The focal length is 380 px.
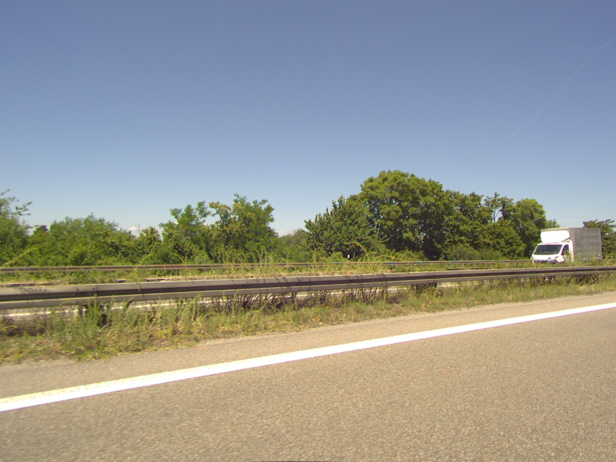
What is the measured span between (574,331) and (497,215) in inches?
2190

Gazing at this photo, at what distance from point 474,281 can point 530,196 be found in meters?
58.5

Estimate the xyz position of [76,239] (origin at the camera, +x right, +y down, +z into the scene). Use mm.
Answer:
(-16170, 577, 26014)

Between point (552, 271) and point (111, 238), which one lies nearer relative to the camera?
point (552, 271)

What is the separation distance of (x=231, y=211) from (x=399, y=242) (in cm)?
1921

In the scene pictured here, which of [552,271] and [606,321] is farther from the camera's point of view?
[552,271]

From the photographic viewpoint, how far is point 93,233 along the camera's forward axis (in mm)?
30473

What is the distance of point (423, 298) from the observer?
30.8ft

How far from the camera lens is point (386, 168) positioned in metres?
46.7

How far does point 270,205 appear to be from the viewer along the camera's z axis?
129ft

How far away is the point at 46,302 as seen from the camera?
5557 millimetres

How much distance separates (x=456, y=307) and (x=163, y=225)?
2985cm

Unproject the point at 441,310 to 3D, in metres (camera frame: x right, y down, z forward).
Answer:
(2.92, 1.67, 8.36)

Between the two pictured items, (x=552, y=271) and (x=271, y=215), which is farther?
(x=271, y=215)

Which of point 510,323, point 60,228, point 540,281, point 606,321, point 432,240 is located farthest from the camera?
point 432,240

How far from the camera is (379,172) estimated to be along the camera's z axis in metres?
44.3

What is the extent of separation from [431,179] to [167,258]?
34.1m

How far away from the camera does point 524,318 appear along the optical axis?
24.9ft

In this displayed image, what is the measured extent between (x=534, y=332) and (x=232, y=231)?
2919 centimetres

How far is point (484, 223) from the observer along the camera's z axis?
51871 millimetres

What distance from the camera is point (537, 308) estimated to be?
863 cm

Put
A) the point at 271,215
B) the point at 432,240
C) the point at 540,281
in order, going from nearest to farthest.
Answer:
the point at 540,281 → the point at 271,215 → the point at 432,240

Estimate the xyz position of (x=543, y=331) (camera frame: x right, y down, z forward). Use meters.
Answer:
(3.93, 1.62, 6.45)
